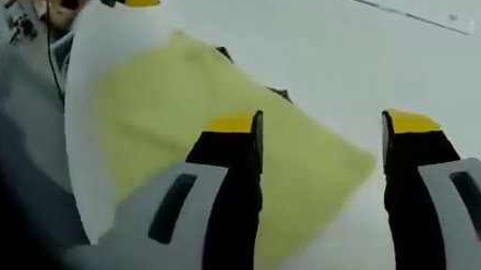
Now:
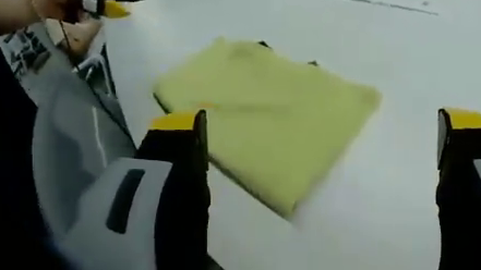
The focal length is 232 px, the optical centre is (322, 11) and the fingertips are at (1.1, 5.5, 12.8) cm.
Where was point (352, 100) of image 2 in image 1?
[335, 163]
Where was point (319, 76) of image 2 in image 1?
[291, 117]
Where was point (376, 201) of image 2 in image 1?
out of view
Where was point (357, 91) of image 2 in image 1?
[341, 152]
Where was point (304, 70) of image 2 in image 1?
[271, 100]
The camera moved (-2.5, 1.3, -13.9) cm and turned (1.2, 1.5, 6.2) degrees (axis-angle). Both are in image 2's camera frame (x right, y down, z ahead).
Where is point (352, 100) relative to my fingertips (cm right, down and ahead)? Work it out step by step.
Same point in image 1: (335, 163)
Lens distortion: too large to triangulate
Depth ≈ 29.8 cm
Right of the camera ≈ 4.2 cm
Down from the camera ≈ 12.2 cm
From the fingertips = (right, down, depth) - fingertips = (4.2, 12.2, 29.8) - (1.1, 5.5, 12.8) = (3.1, 6.7, 17.0) cm
If I closed now, would that point be between the fingertips? no
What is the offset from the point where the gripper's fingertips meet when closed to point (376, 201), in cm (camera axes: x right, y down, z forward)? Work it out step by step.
Same point in image 1: out of view, so can't triangulate
Depth ≈ 17.3 cm
Right of the camera ≈ 5.6 cm
Down from the camera ≈ 19.7 cm
From the fingertips = (right, down, depth) - fingertips = (5.6, 19.7, 17.3) - (1.1, 5.5, 12.8) = (4.5, 14.2, 4.5) cm
If I closed now, would that point be between the fingertips? no
